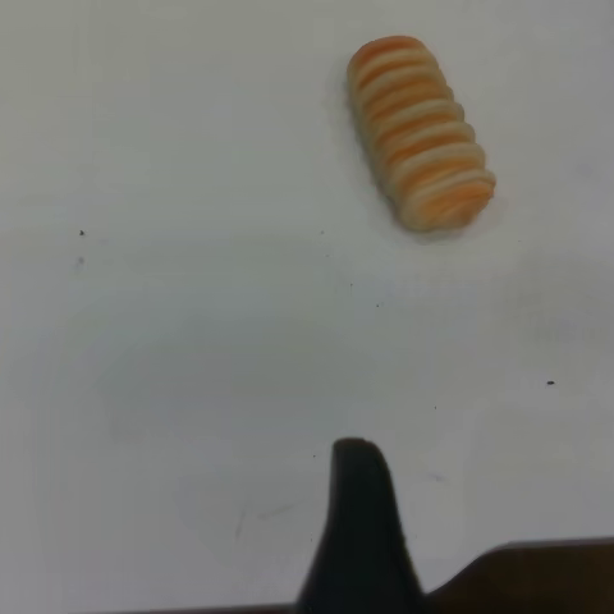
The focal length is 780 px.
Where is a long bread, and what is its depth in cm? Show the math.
Pixel: (422, 134)
Endpoints: (367, 159), (463, 111)
Size in pixels = sqrt((463 - 367)^2 + (159 - 111)^2) = 107 px
Actual size ≈ 6.6 cm
Distance = focal length * actual size / size in pixels = 780 * 6.6 / 107 = 48.1 cm
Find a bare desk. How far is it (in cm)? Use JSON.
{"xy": [79, 385], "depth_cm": 46.0}
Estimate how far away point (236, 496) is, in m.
0.431
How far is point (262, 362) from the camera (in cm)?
46.6
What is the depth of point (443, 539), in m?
0.420
